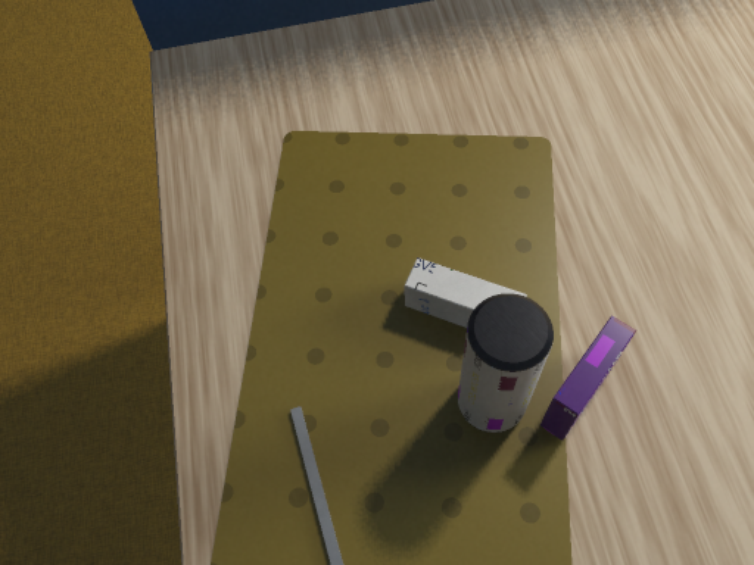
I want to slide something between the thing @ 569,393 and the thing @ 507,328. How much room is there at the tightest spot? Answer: 1.4 centimeters.
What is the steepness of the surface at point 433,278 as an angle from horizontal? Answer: 0°.
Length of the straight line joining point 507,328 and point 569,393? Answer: 8.8 centimeters.
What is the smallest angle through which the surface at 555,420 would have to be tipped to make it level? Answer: 90°.
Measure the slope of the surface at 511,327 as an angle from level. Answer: 0°.
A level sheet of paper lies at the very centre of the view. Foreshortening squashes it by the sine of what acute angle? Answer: 61°.
